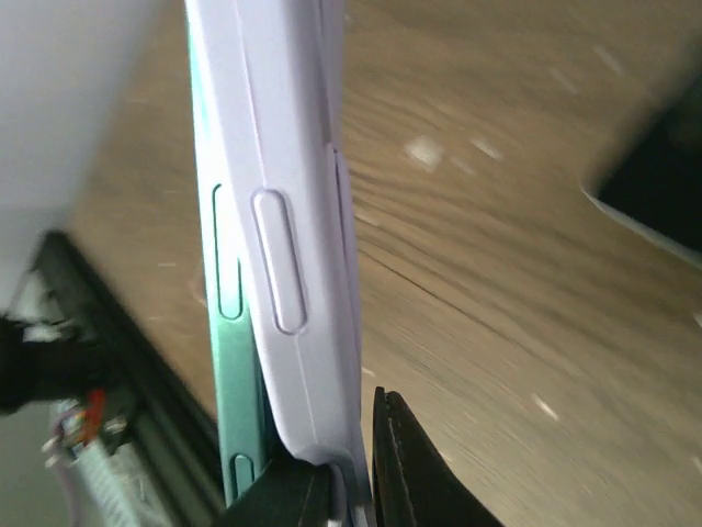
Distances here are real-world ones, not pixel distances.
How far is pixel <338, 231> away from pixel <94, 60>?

~70.8 cm

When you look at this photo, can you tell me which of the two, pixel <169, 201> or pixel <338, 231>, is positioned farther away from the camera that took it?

Pixel <169, 201> is further.

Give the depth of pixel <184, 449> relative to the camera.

Depth: 36.1 cm.

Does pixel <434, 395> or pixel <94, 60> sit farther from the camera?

Pixel <94, 60>, by depth.

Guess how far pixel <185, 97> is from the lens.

About 48.6 cm from the camera.

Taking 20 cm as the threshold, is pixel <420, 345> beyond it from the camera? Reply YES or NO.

YES.

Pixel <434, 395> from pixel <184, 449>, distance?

Roughly 23.6 cm.

